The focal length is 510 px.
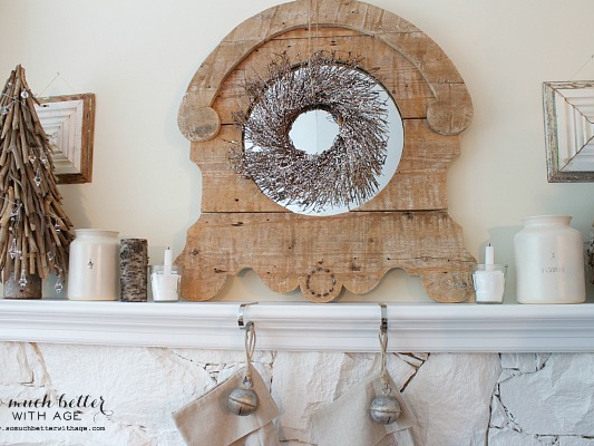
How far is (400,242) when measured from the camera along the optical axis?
1157 mm

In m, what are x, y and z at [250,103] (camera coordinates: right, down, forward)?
(-0.11, -0.29, 1.24)

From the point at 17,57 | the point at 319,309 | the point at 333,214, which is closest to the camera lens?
the point at 319,309

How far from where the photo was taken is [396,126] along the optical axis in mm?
1189

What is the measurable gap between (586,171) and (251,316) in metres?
0.84

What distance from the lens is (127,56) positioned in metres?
1.36

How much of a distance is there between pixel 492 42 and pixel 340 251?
24.9 inches

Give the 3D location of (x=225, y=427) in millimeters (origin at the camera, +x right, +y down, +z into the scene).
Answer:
(-146, 419, 1049)

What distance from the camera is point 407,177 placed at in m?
1.18

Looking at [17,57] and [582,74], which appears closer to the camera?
[582,74]

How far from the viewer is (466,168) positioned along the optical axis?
1.20 meters

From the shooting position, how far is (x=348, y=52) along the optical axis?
123 centimetres

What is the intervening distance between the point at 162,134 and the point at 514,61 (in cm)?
89

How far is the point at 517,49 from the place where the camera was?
4.01ft

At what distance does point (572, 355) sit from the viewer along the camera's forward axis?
1.03 meters

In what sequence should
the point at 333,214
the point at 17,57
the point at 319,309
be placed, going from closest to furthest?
the point at 319,309 → the point at 333,214 → the point at 17,57

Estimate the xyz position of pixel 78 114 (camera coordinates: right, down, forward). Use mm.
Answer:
(-570, -284, 1346)

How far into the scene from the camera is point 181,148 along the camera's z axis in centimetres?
131

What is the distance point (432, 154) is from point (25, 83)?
3.21ft

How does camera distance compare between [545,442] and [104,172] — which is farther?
[104,172]

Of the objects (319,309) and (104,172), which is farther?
(104,172)

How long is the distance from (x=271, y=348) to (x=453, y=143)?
0.62 meters

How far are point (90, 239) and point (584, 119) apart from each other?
1176 mm
